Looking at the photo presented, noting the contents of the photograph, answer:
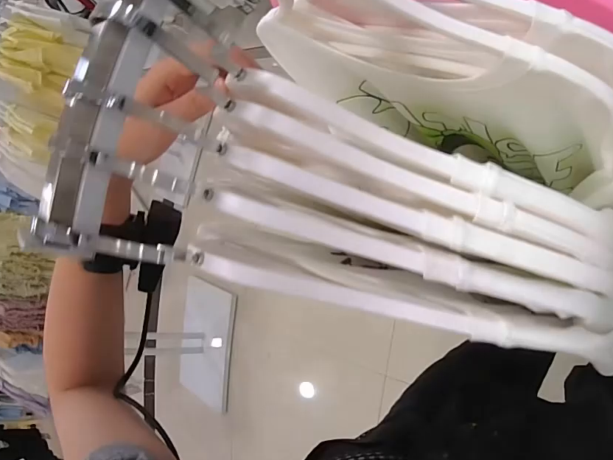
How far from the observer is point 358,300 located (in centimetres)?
24.9

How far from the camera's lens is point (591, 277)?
0.753ft

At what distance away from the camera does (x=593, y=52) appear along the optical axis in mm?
218

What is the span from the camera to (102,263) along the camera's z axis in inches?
12.54

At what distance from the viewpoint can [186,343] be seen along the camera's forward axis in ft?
7.979
